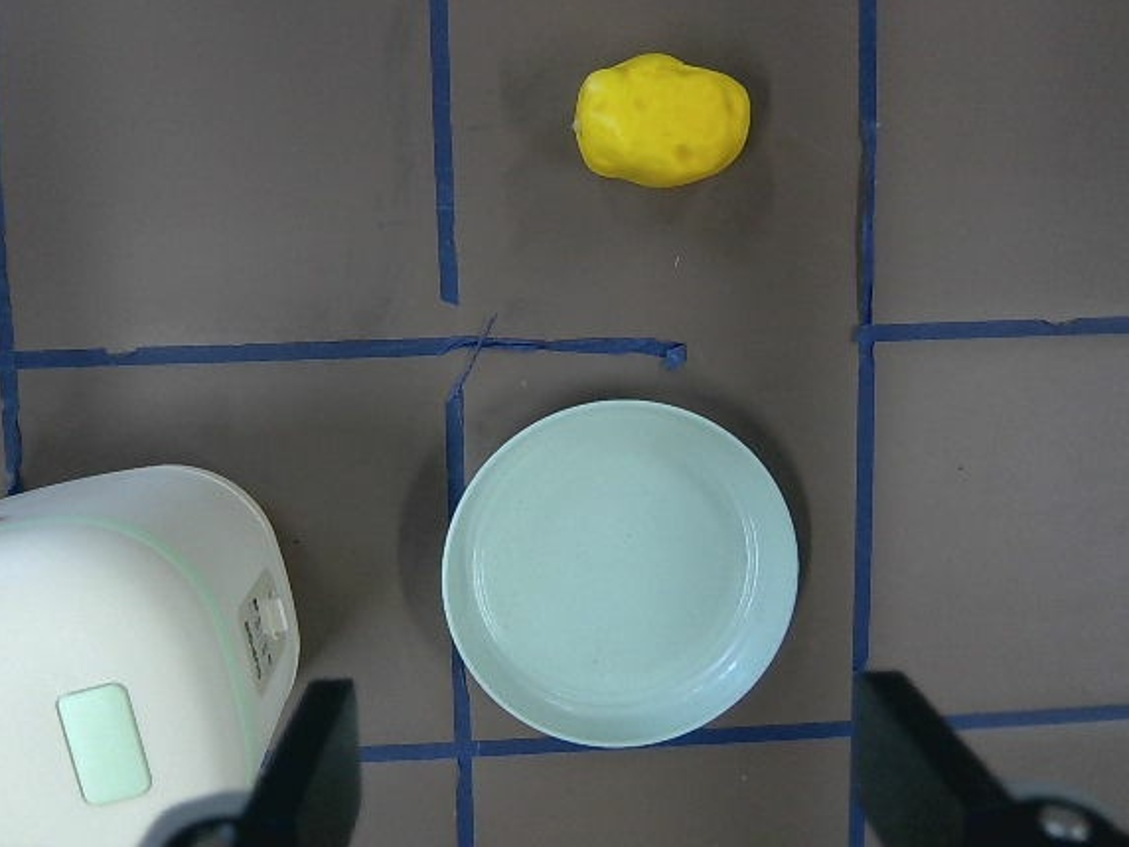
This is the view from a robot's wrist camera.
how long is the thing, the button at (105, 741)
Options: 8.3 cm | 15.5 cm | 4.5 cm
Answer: 4.5 cm
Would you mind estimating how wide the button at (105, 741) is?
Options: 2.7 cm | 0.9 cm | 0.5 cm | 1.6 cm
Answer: 2.7 cm
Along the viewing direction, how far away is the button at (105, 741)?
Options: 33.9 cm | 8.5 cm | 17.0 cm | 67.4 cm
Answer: 33.9 cm
